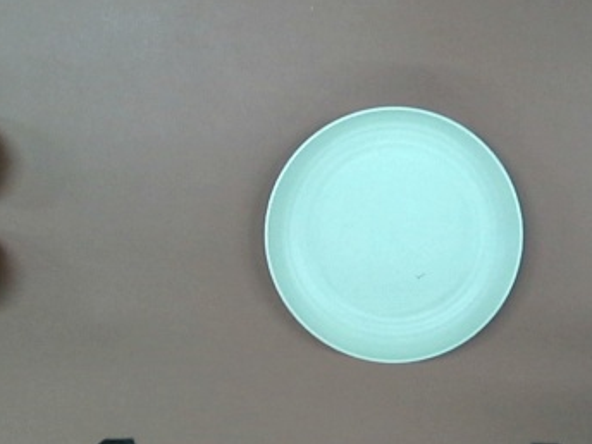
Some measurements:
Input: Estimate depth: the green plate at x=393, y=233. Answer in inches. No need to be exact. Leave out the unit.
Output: 23
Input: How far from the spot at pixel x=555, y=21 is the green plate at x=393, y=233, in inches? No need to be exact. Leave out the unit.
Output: 9
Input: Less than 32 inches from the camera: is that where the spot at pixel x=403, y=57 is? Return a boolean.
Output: True
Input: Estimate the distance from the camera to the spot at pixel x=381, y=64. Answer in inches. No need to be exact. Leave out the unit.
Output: 23
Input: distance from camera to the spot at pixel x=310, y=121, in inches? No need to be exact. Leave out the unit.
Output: 24
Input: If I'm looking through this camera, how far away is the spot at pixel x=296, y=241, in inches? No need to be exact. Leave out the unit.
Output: 24
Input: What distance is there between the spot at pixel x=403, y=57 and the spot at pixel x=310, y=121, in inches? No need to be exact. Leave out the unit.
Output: 4
